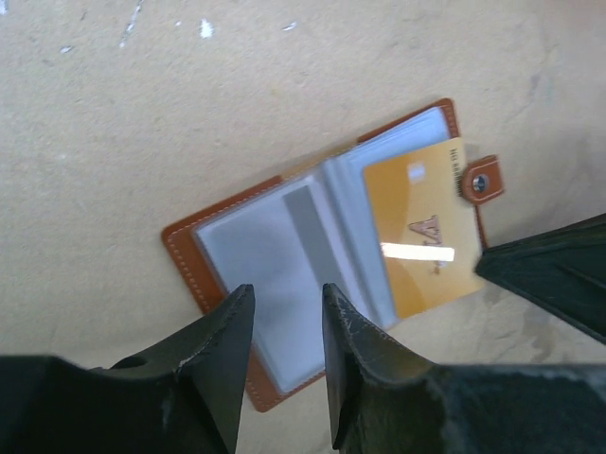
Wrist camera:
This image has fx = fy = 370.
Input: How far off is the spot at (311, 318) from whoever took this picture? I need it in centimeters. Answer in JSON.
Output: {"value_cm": 18.1}
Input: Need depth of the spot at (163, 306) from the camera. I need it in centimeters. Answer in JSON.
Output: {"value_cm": 16.4}
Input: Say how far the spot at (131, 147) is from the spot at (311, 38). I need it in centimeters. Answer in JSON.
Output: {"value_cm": 9.4}
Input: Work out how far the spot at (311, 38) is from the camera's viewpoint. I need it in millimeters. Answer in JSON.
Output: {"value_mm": 169}
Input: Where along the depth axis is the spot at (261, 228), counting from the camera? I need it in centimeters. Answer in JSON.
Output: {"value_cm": 16.4}
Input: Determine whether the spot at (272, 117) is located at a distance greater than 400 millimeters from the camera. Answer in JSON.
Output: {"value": false}
